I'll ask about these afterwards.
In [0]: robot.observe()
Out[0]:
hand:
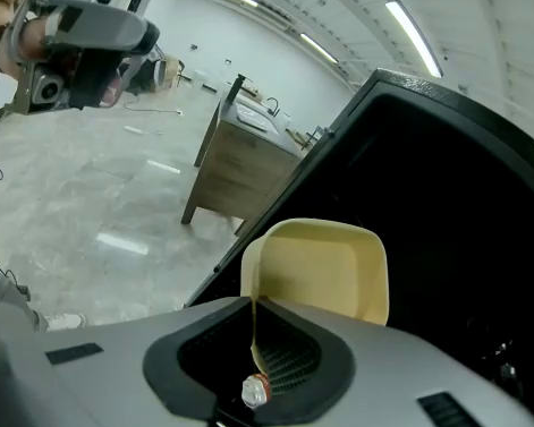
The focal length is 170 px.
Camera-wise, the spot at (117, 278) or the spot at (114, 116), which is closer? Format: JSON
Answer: {"value": "spot at (117, 278)"}
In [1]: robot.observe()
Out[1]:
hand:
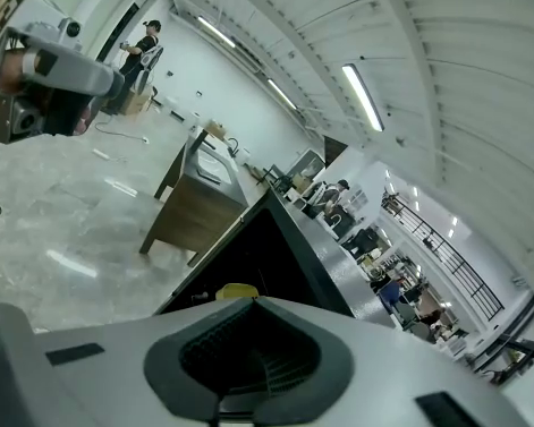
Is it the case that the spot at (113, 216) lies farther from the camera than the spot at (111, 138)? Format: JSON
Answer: {"value": false}
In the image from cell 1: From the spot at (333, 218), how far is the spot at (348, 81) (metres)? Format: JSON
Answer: {"value_m": 2.65}
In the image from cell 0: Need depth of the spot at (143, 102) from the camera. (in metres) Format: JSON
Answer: {"value_m": 1.96}
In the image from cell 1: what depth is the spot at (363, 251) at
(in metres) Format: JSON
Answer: {"value_m": 3.29}
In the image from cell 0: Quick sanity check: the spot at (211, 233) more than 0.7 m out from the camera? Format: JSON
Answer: {"value": true}
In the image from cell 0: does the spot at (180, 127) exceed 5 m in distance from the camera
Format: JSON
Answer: {"value": false}
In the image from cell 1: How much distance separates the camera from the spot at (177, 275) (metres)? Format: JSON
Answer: {"value_m": 1.19}
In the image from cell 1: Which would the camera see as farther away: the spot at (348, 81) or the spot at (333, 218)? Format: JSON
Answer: {"value": "spot at (333, 218)"}
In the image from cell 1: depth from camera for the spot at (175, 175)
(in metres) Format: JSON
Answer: {"value_m": 1.55}
